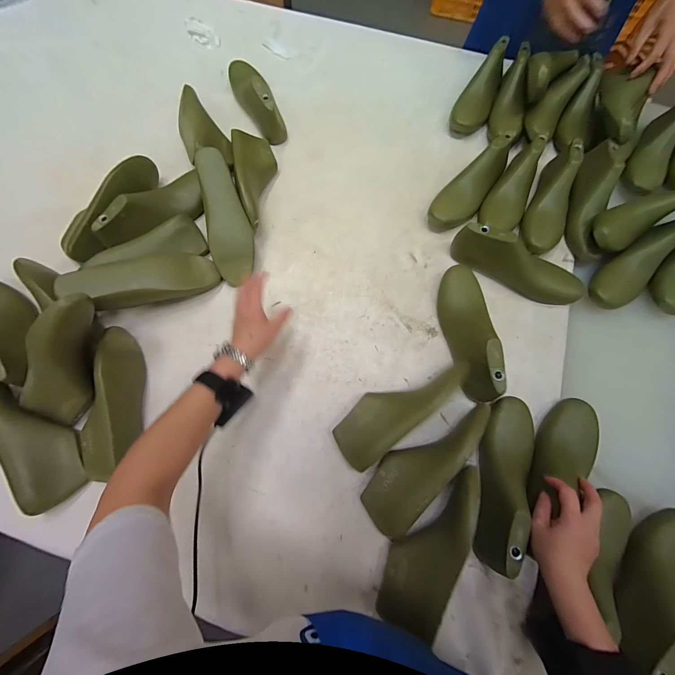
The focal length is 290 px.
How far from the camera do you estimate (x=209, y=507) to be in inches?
18.49

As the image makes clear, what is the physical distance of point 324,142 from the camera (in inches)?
27.49

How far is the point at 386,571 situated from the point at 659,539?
15.92 inches

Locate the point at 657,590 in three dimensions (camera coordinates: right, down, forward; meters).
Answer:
(0.429, 0.339, 0.394)

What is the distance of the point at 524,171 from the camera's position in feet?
1.916

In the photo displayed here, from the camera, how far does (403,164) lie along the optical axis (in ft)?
2.192

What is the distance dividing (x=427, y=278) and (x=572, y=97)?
21.66 inches

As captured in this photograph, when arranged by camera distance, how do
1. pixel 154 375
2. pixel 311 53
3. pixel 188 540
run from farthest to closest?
pixel 311 53
pixel 154 375
pixel 188 540

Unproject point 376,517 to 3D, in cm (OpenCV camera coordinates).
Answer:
(5.9, 27.1, 44.4)

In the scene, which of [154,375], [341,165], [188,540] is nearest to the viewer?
[188,540]

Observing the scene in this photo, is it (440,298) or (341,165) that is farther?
(341,165)

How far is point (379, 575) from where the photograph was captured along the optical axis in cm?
44.8

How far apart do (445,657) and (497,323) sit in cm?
52.5

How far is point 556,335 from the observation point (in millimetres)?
547

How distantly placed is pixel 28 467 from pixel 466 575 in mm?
683

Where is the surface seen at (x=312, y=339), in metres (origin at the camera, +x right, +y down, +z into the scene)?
(-0.048, 0.003, 0.558)

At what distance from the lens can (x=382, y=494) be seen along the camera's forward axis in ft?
1.484

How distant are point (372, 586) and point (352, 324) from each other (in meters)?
0.420

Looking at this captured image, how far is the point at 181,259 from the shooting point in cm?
55.2

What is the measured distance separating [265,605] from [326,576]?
0.317ft

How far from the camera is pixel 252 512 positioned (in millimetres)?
480

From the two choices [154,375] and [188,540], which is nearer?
[188,540]
